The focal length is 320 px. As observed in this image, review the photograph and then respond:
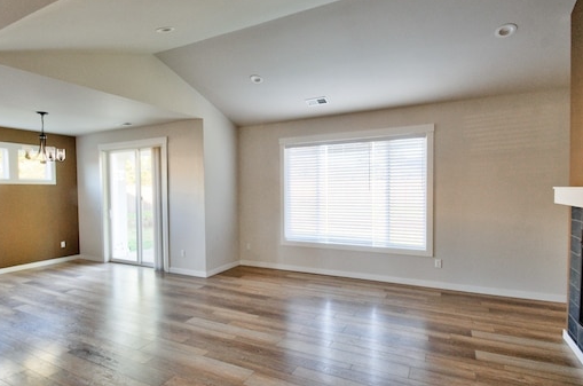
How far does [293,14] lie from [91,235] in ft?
19.9

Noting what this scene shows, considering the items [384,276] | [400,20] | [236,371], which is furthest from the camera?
[384,276]

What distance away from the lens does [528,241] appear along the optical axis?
4.14 meters

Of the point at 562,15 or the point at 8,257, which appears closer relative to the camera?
the point at 562,15

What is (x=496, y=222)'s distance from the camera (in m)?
4.29

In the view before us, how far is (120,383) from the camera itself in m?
2.35

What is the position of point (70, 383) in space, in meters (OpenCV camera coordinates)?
(-1.68, 1.44, 2.34)

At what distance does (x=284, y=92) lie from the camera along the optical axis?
4575 millimetres

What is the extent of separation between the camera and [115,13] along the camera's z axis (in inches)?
94.0

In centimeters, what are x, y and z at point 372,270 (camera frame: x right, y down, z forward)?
(126, 122, 502)

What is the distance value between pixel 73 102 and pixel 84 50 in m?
1.02

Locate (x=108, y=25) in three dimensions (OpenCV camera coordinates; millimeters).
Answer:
(-1574, -1435, 2624)

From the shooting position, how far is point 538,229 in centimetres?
410

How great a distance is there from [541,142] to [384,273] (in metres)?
2.66

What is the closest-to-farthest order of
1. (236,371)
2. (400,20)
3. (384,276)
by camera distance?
1. (236,371)
2. (400,20)
3. (384,276)

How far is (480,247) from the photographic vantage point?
4377mm

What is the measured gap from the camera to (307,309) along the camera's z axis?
150 inches

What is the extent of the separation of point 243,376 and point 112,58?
145 inches

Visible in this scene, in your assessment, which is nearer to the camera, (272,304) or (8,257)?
(272,304)

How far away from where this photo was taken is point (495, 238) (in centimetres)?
430

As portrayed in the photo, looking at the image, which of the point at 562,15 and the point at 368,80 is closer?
the point at 562,15

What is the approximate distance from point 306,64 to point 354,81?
705 mm

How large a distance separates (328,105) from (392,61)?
4.34 ft
